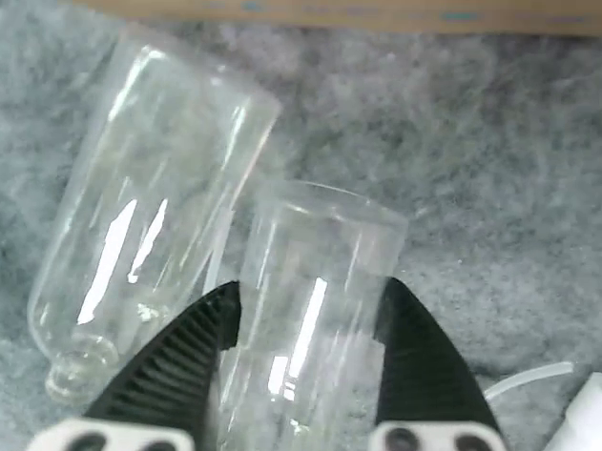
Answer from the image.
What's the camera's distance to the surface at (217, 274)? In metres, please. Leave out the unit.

0.158

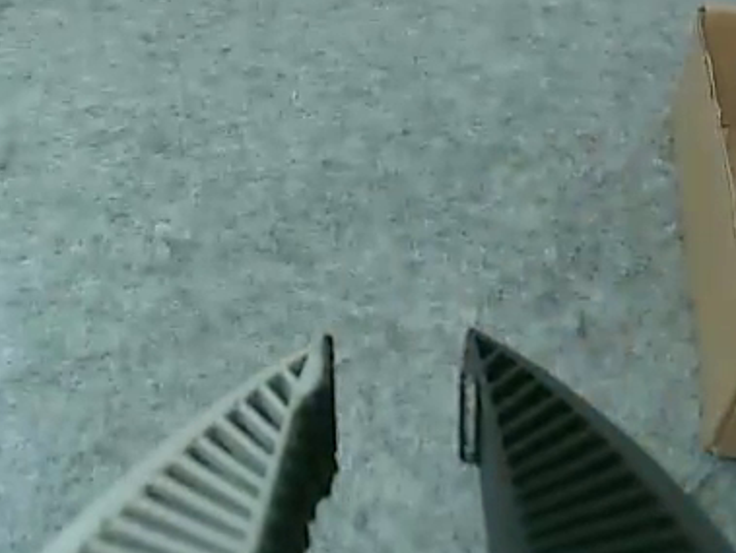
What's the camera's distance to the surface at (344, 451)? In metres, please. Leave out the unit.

0.251

